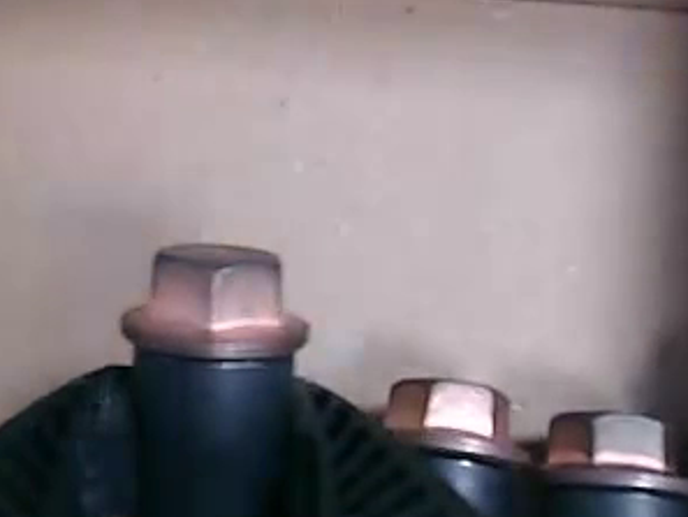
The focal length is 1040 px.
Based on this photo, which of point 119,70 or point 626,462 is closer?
point 626,462

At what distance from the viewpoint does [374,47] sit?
0.177 meters

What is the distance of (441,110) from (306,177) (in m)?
0.025

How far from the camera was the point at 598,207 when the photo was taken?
0.167 m

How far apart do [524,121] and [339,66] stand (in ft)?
0.104

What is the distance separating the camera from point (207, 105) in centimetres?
17.4

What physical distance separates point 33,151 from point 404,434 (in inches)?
3.16

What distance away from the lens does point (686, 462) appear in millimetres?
154

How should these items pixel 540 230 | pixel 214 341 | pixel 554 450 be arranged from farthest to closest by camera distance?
pixel 540 230, pixel 554 450, pixel 214 341

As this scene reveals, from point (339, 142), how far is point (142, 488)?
71mm

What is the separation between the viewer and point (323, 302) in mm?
163

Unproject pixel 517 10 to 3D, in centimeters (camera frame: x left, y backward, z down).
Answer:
(-2.9, -17.8, -4.1)

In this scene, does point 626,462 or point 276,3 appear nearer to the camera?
point 626,462

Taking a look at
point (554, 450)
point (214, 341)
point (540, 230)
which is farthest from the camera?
point (540, 230)

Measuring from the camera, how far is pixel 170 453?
0.120m

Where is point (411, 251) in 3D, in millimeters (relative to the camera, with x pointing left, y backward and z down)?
(-10, -165, -1)

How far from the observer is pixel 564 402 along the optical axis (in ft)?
0.515

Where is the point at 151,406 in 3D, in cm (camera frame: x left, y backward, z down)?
(2.3, -12.1, 1.8)

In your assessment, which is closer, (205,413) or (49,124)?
(205,413)

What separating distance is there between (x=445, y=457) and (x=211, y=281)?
0.040 m

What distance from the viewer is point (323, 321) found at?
162mm

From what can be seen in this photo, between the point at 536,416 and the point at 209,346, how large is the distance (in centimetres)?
5.9

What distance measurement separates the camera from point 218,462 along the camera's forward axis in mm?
120
